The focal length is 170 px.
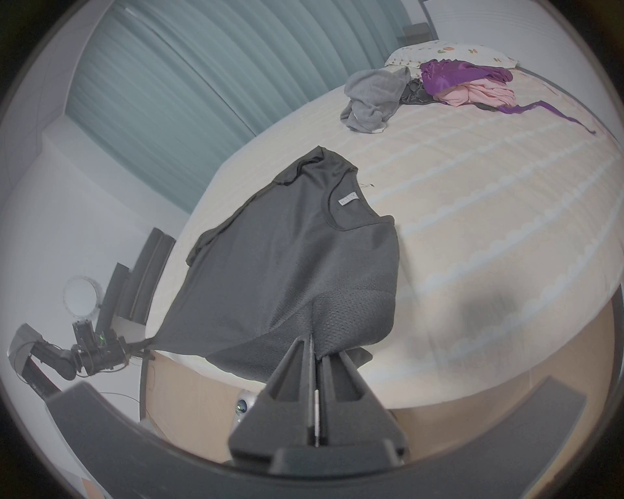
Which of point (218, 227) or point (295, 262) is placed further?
point (218, 227)

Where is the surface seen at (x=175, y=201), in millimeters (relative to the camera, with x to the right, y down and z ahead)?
(-1955, -690, 1965)

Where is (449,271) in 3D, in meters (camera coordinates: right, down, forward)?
(0.151, 0.024, 0.150)

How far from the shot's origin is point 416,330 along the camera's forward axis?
0.471 ft

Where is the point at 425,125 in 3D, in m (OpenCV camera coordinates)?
(0.248, -0.270, 0.268)

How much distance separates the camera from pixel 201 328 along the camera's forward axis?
0.969ft

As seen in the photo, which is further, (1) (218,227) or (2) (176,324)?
(1) (218,227)

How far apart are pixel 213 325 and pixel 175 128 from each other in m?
2.008

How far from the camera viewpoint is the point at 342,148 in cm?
37.0

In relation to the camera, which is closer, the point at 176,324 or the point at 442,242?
the point at 442,242

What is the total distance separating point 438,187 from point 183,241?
3.330ft

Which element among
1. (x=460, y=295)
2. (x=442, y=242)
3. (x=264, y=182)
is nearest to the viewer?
(x=460, y=295)

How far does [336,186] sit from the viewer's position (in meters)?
0.302

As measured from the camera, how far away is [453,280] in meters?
0.145

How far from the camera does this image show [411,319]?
151 millimetres

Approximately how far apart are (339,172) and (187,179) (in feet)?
7.312

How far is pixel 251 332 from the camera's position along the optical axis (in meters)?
0.230

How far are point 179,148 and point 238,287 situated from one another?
2030 millimetres

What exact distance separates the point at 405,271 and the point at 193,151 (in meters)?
2.144

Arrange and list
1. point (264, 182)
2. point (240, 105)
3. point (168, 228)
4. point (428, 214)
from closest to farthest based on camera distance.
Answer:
point (428, 214) < point (264, 182) < point (240, 105) < point (168, 228)

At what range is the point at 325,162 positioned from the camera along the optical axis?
354mm

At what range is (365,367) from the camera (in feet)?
0.495

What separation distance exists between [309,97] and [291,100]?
160mm
